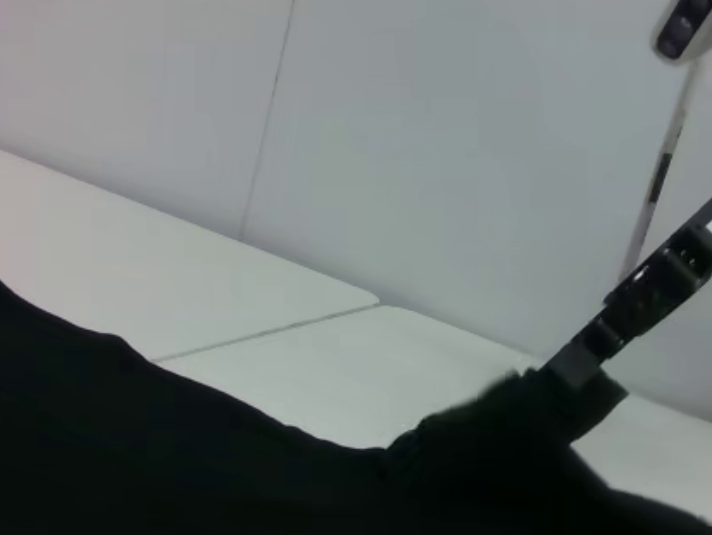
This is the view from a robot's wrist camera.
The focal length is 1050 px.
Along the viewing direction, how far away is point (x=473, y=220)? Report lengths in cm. 95.8
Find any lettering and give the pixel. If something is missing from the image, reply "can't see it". can't see it
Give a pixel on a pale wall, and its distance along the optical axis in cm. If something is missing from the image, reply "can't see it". (x=419, y=85), 96.9cm
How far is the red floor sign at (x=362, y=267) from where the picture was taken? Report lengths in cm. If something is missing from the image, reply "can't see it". can't see it
